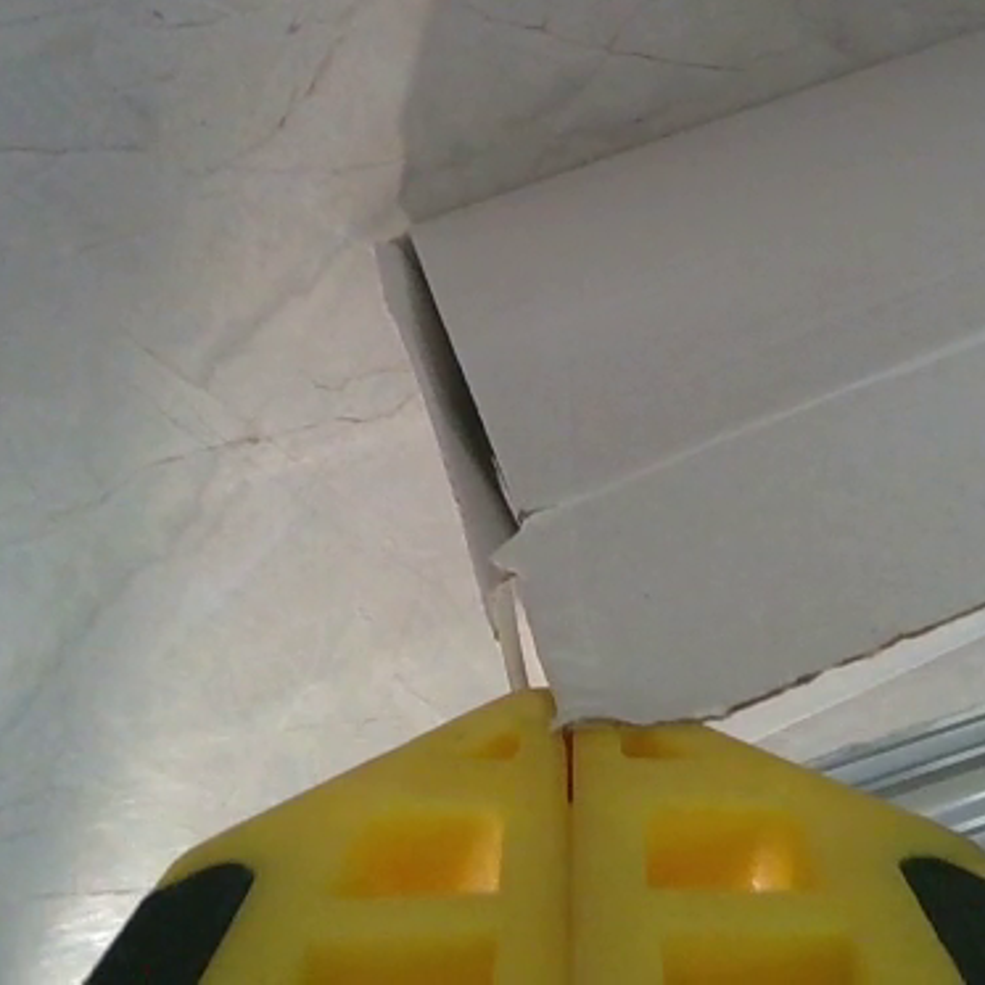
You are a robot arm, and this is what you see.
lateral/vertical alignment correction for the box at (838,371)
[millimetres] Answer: right: 28 and up: 23
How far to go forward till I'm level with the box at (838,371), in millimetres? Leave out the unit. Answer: 29
